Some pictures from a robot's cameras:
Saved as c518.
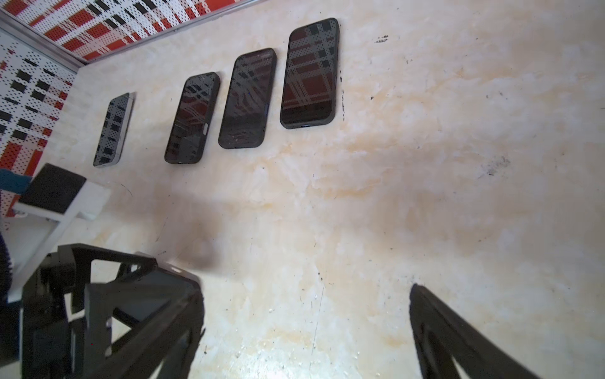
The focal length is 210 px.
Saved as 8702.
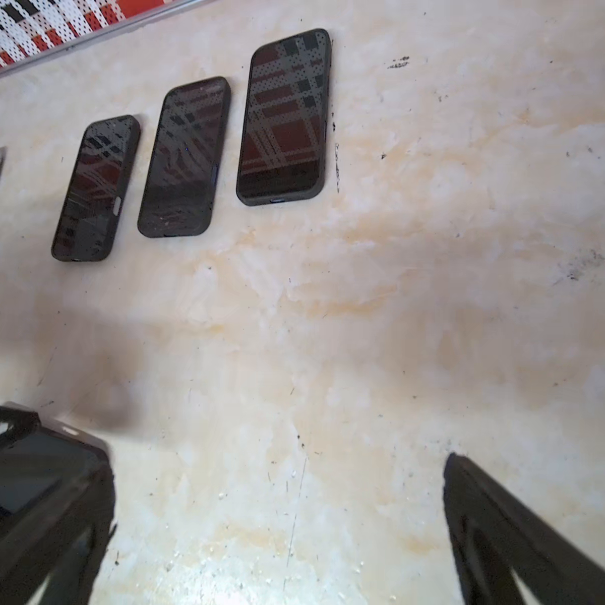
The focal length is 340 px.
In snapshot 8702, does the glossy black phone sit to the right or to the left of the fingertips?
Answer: left
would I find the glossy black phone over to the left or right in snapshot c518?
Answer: left
